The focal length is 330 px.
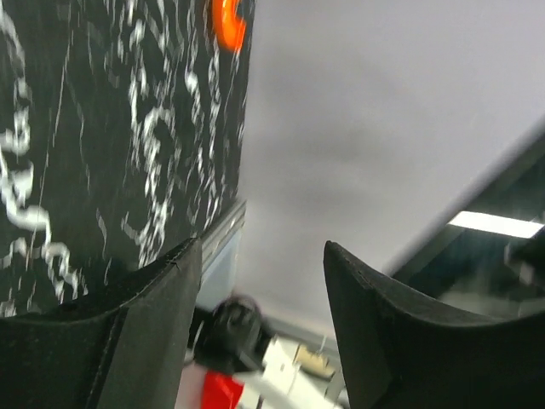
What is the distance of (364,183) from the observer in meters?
0.570

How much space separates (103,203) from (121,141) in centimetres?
5.6

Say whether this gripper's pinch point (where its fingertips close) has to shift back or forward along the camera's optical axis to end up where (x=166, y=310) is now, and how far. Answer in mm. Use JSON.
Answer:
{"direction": "back", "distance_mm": 52}

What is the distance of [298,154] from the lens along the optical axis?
588 millimetres

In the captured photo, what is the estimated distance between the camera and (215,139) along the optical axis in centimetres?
47.6

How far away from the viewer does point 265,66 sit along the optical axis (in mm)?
531

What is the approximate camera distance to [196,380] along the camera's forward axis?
73.8cm

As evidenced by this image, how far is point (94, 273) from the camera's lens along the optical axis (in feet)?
1.000

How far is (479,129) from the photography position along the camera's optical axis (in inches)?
18.27

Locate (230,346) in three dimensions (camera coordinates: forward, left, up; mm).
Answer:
(416, 45, -174)

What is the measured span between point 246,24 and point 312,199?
0.312m

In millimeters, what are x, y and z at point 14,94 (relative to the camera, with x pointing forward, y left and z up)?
(192, 147, 66)

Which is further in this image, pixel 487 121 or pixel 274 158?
pixel 274 158

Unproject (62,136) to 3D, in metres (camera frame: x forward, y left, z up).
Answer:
(0.231, 0.143, 0.049)

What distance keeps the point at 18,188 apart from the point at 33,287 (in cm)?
7.9

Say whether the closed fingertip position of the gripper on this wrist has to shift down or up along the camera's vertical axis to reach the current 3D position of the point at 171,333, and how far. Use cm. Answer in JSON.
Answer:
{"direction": "down", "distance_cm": 2.1}

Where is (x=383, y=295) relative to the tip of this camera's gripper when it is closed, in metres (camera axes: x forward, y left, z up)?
(-0.065, -0.032, -0.004)

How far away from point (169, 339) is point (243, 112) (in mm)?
493

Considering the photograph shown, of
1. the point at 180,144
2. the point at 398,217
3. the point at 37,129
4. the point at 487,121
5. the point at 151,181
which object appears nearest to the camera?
the point at 37,129

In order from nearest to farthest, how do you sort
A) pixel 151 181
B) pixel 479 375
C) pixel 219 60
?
pixel 479 375 < pixel 151 181 < pixel 219 60

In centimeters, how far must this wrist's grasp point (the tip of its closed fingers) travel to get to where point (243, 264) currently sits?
63.4

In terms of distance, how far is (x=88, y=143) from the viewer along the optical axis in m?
0.255

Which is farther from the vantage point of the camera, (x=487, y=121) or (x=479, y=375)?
(x=487, y=121)

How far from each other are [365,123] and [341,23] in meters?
0.149

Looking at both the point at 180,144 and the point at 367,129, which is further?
the point at 367,129

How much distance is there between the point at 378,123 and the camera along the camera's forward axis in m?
0.514

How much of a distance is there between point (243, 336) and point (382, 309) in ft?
1.242
